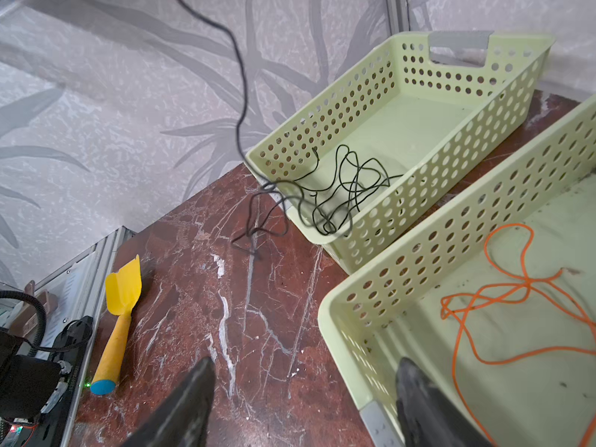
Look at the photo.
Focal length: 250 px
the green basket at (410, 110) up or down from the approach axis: up
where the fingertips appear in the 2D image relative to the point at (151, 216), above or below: below
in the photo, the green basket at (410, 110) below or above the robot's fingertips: above
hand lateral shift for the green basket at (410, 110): 17.1 centimetres right
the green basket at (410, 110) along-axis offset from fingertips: 35.9 centimetres
